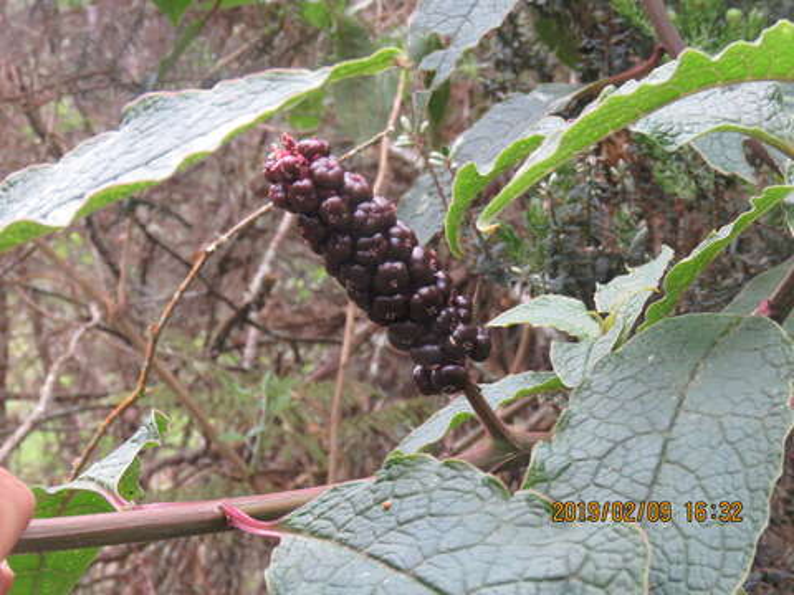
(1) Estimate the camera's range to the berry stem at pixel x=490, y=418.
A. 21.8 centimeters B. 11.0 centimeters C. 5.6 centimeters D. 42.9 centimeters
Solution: D
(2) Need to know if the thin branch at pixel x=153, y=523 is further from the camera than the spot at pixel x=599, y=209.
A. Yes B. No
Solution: B
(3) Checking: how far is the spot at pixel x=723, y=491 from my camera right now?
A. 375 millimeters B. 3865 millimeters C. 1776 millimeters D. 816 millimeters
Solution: A
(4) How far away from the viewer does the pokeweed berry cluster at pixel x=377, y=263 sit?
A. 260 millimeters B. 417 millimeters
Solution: B
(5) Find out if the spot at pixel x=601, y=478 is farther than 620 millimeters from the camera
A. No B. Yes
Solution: A
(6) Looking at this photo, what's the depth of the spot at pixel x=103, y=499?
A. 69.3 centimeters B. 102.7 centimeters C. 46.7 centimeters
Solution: C
